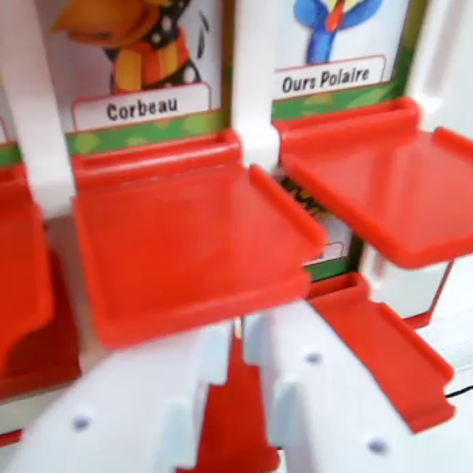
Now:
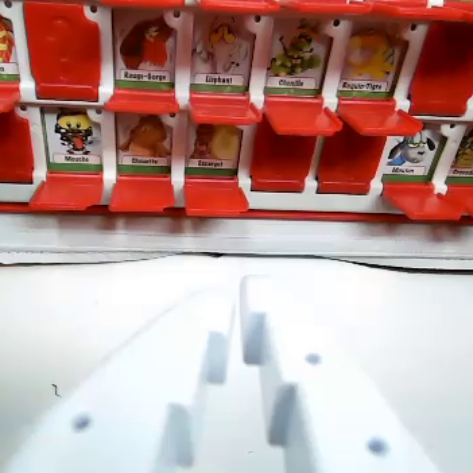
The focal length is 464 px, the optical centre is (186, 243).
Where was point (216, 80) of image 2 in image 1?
out of view
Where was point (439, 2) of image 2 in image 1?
out of view
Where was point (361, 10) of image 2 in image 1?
out of view
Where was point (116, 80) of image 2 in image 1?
out of view
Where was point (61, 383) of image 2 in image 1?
out of view
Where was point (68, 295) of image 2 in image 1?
out of view
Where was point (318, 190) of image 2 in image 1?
out of view
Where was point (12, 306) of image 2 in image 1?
out of view
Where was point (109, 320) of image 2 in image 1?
out of view
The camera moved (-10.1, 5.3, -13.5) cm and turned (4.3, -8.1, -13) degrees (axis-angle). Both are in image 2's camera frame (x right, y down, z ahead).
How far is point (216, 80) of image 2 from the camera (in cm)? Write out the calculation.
Match in image 1: out of view, so can't triangulate
Depth ≈ 20.2 cm
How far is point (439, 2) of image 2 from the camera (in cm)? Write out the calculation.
Match in image 1: out of view, so can't triangulate
Depth ≈ 18.2 cm
